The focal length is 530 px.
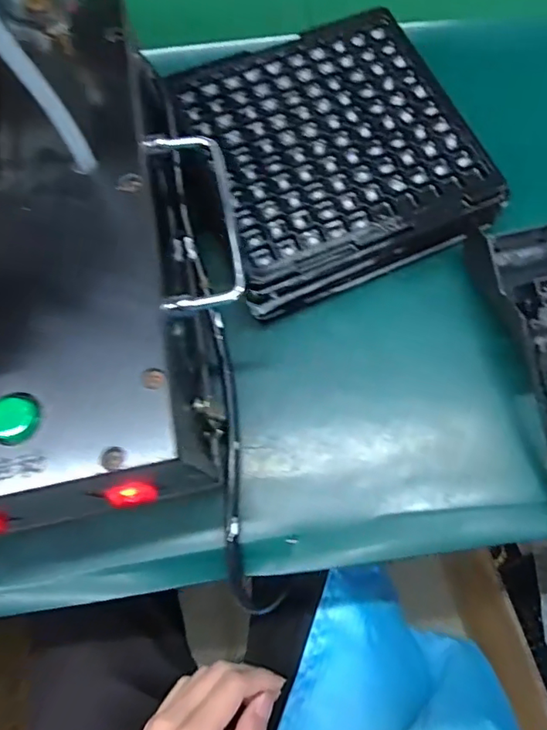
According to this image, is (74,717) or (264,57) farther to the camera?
(74,717)

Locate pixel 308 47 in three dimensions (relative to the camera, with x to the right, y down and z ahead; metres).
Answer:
(0.023, -0.208, 0.333)

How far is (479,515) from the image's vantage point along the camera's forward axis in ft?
0.924

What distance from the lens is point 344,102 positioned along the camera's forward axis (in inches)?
12.51

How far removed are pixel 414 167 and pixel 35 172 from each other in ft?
0.654

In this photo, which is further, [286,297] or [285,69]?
[285,69]

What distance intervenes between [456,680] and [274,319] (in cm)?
36.9

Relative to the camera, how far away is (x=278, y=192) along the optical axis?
0.301m

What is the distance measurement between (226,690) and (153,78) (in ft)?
1.269

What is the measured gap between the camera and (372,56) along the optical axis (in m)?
0.326

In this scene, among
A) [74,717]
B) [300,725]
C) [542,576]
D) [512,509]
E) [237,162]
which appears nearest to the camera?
[512,509]

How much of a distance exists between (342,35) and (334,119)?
0.071 metres

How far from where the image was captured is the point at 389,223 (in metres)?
0.287

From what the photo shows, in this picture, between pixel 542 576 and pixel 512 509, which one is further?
pixel 542 576

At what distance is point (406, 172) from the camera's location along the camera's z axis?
299mm

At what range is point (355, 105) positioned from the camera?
0.316 metres

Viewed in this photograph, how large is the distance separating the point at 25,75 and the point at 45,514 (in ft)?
0.621

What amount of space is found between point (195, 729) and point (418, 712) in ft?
0.588

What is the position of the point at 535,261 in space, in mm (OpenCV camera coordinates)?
(163, -65, 315)

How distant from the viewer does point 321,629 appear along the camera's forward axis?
0.466m

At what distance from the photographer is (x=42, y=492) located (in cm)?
25.7

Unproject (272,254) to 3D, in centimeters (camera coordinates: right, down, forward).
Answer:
(0.0, -6.2, 29.1)

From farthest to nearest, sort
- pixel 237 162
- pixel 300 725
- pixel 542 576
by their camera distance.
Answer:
pixel 542 576, pixel 300 725, pixel 237 162
